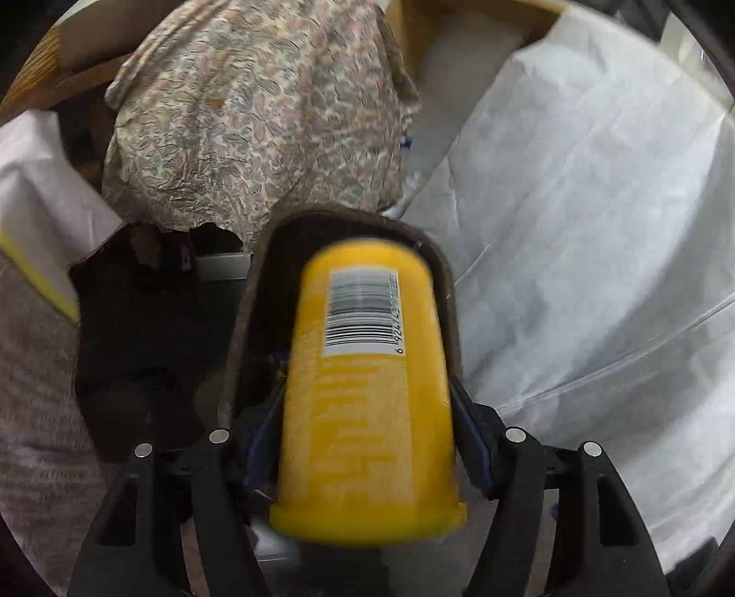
Need depth of pixel (x=355, y=479) from the camera.
About 7.0 cm.
Depth to the brown trash bin, please.
About 29.9 cm.
At which pixel can you see a yellow can, and how far away, in cm?
(x=368, y=391), 8.5 cm
